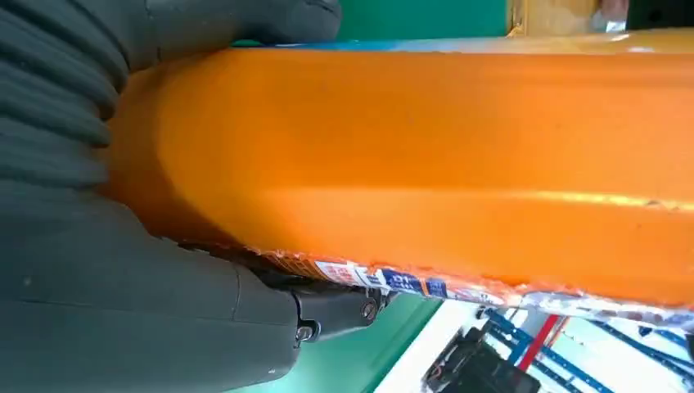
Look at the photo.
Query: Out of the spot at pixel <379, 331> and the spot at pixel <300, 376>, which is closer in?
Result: spot at pixel <300, 376>
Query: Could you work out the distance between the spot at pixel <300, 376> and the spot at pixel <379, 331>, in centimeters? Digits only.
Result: 16.1
